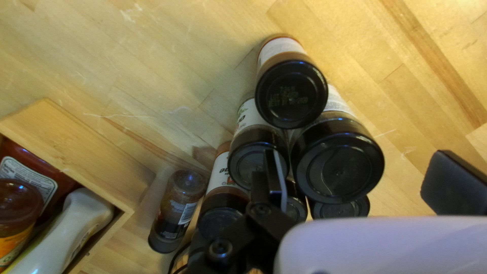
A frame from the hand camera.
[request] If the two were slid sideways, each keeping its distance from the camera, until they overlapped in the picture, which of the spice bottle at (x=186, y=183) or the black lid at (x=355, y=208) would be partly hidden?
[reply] the spice bottle
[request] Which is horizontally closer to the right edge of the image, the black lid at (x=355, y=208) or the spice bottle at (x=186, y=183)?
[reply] the black lid
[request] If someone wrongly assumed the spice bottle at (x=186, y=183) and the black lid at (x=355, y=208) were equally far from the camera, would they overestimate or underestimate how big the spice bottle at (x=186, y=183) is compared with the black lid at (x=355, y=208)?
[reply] underestimate
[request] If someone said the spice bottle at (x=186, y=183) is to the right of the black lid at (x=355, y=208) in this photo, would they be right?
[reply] no
